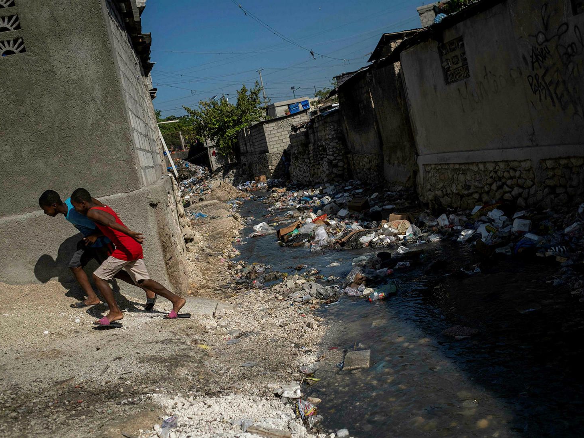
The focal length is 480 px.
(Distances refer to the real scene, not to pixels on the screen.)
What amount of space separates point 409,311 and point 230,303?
228 centimetres

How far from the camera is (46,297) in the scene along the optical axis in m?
4.90

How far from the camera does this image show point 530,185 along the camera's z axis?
682cm

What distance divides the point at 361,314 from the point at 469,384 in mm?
1928

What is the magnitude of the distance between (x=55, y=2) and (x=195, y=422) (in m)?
4.36

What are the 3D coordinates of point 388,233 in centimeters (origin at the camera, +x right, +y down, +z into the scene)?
(165, 25, 822)

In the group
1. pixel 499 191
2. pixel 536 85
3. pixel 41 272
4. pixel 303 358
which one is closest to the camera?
pixel 303 358

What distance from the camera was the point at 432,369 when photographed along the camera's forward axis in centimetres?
371

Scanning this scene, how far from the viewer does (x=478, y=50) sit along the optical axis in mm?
7243

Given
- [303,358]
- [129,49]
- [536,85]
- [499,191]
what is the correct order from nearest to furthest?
1. [303,358]
2. [536,85]
3. [499,191]
4. [129,49]

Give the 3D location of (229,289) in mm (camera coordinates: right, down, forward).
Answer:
(-921, 1044, 7138)

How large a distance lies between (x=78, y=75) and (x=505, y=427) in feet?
16.2

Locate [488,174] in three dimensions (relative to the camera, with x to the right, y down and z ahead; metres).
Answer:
(3.13, -0.70, 7.73)

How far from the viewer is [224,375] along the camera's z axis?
3828mm

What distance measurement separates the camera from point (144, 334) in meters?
4.40

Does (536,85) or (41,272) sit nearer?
(41,272)

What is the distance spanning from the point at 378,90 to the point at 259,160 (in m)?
16.1

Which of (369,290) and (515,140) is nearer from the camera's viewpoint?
(369,290)

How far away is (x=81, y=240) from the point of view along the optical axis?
16.2ft

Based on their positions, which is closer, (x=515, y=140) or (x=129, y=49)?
(x=515, y=140)

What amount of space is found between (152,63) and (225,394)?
12.4m

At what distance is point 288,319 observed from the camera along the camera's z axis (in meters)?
5.35

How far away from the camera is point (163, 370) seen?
363 cm
